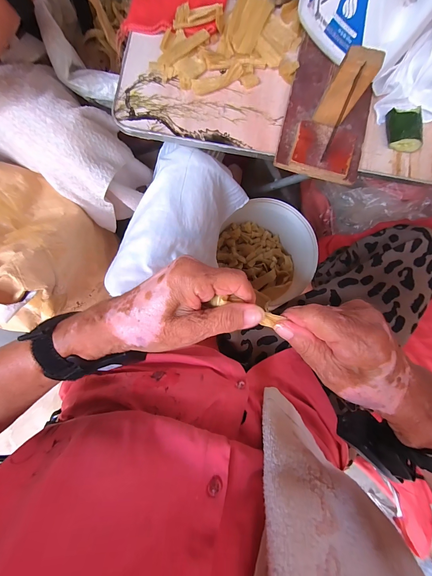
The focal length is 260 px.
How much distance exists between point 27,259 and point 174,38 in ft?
1.275

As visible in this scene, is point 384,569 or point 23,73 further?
point 23,73

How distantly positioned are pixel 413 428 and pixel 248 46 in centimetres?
51.3

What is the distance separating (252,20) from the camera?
0.378 m

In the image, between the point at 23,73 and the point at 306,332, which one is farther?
the point at 23,73

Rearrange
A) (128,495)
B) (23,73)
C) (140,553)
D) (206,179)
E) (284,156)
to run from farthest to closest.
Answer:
(23,73) → (206,179) → (284,156) → (128,495) → (140,553)

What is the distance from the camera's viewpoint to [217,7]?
36.6 cm

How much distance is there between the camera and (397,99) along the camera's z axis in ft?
1.240

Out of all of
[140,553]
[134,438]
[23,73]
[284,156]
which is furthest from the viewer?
[23,73]

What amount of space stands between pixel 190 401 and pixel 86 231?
14.80 inches

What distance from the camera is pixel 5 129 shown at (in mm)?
423

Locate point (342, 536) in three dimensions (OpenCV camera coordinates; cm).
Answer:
(9.9, 19.5, 20.1)

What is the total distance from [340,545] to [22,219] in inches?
23.33

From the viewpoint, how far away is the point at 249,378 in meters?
0.311

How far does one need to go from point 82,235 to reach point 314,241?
0.497 metres

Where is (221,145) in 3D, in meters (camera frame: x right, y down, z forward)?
(0.007, -0.211, 0.377)

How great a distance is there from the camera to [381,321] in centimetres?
16.9

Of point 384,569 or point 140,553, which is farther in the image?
point 384,569

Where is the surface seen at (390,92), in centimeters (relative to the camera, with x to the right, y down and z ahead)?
(25.3, -28.2, 36.9)

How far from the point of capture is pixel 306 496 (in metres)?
0.198

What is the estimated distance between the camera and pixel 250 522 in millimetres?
196

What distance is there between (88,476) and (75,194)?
0.451m

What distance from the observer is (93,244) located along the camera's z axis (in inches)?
19.87
